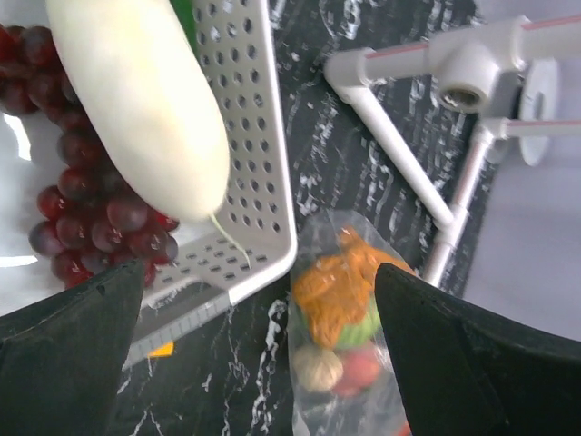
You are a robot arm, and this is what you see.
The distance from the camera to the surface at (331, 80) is 15.3 in.
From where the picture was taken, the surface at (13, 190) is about 8.5 in away.
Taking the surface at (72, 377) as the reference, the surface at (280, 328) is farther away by 12.8 in.
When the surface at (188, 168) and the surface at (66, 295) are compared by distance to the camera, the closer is the surface at (66, 295).
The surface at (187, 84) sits 6.4 in from the camera.
